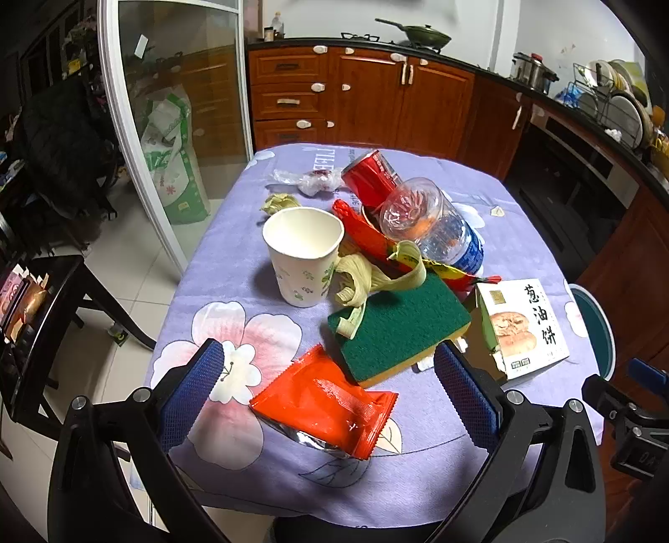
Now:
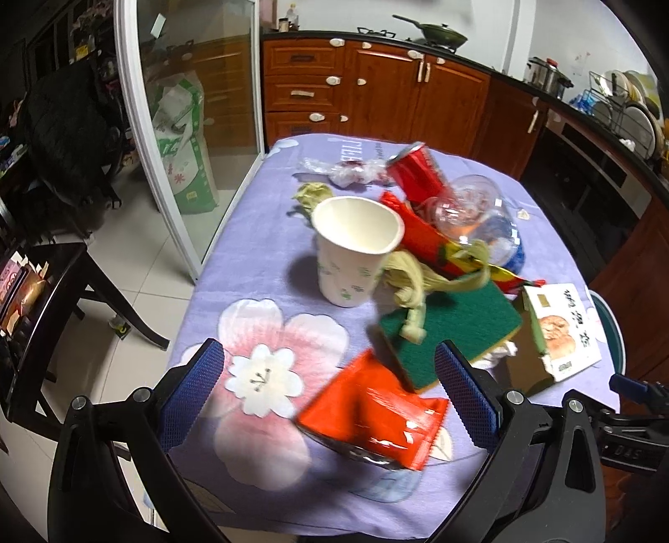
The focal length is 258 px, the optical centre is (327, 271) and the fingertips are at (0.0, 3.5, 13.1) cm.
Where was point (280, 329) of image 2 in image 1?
[243, 328]
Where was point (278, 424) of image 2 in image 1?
[238, 410]
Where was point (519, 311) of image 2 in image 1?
[468, 308]
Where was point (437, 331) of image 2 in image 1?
[380, 327]
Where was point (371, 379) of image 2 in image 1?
[317, 372]
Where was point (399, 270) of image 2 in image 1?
[345, 272]
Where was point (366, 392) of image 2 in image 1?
[313, 383]
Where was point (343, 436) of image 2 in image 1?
[292, 423]
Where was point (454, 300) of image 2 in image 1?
[399, 298]
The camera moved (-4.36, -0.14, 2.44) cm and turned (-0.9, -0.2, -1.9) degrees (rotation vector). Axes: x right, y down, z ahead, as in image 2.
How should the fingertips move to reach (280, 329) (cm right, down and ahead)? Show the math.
In image 1: (243, 328)
Lens distortion: too large to triangulate
Depth ≈ 22.2 cm
Right of the camera ≈ -4.2 cm
Down from the camera ≈ 5.2 cm
Offset = (right, down, depth) - fingertips = (-4.2, 5.2, 22.2) - (0.0, 3.5, 13.1) = (-4.2, 1.7, 9.1) cm
Would closing now pinch that exact spot? no
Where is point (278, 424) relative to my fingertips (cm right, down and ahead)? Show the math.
In image 1: (238, 410)
Lens distortion: too large to triangulate
Depth ≈ 17.0 cm
Right of the camera ≈ -3.7 cm
Down from the camera ≈ 11.8 cm
Offset = (right, down, depth) - fingertips = (-3.7, 11.8, 17.0) - (0.0, 3.5, 13.1) = (-3.7, 8.3, 3.9) cm
Would closing now pinch that exact spot? no
